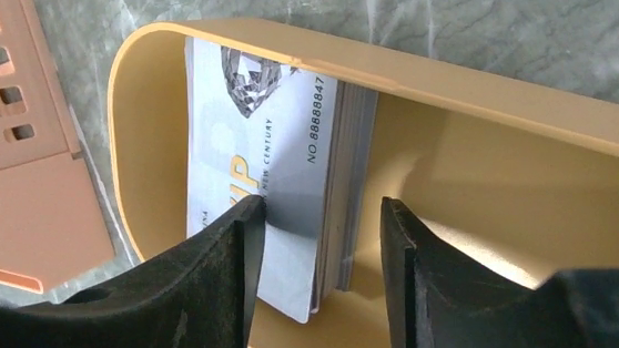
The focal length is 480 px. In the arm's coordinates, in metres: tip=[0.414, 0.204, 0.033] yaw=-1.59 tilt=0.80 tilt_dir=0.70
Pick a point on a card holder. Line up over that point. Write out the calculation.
Card holder: at (559, 181)
Where the gripper would land: (322, 210)
Gap right in the picture ≈ 0.063 m
Gap up in the picture ≈ 0.016 m
Picture right, in the arm's axes = (cos(yaw), sin(yaw)) = (cos(-1.59), sin(-1.59)) = (-0.019, -1.000)
Picture up, in the arm's axes = (-sin(yaw), cos(yaw)) = (1.000, -0.019)
Move = gap right · picture right + gap up · picture up = 0.063 · (-0.019, -1.000) + 0.016 · (1.000, -0.019) = (0.015, -0.063) m
Target = tip + move = (0.414, 0.204) + (0.015, -0.063) = (0.429, 0.141) m
Distance to move = √(0.015² + (-0.063)²) = 0.065 m
Lined up to begin with (within 0.02 m)? 0.065 ≥ 0.02, so no
